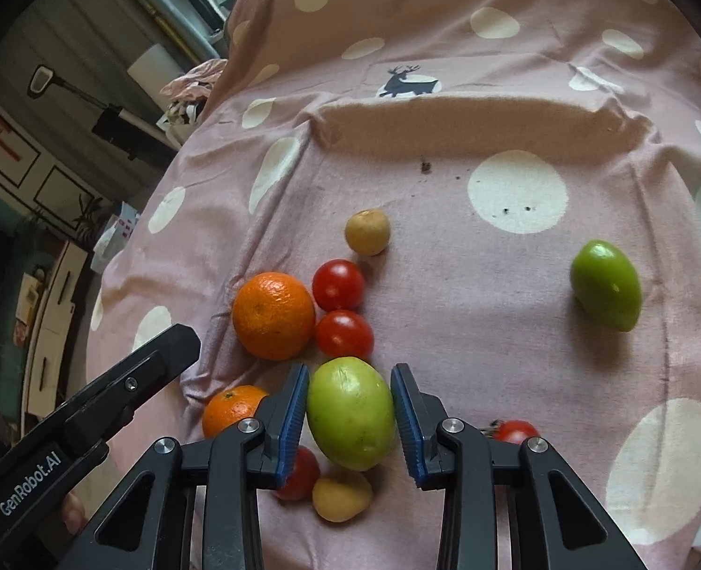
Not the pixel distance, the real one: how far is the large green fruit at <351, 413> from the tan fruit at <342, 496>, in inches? 1.8 inches
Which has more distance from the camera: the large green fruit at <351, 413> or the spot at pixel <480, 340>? the spot at pixel <480, 340>
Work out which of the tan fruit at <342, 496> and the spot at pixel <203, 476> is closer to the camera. the spot at pixel <203, 476>
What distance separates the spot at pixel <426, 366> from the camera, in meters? 0.134 meters
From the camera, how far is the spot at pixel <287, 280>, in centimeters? 14.7 centimeters
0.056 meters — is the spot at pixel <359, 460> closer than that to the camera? no
